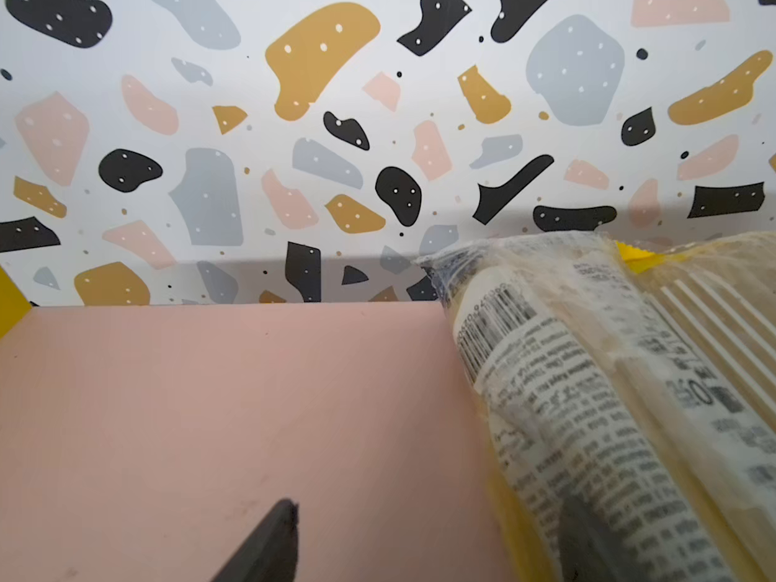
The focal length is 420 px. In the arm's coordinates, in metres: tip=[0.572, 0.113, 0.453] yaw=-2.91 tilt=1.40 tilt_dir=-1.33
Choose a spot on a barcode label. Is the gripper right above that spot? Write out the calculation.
Barcode label: pixel (546, 375)
Spot straight below the gripper: (429, 572)
Gap right in the picture: about 0.033 m
Gap up in the picture: about 0.030 m
Picture right, in the arm's axes = (cos(yaw), sin(yaw)) = (cos(-2.91), sin(-2.91)) = (-0.973, -0.230)
Picture up, in the arm's axes = (-sin(yaw), cos(yaw)) = (0.230, -0.973)
Move = gap right * picture right + gap up * picture up = 0.033 * (-0.973, -0.230) + 0.030 * (0.230, -0.973) = (-0.025, -0.037) m
New position = tip + move = (0.572, 0.113) + (-0.025, -0.037) = (0.547, 0.076) m
Length of the move = sqrt((-0.025)^2 + (-0.037)^2) = 0.045 m
Lined up (within 0.02 m)? 0.045 >= 0.02, so no
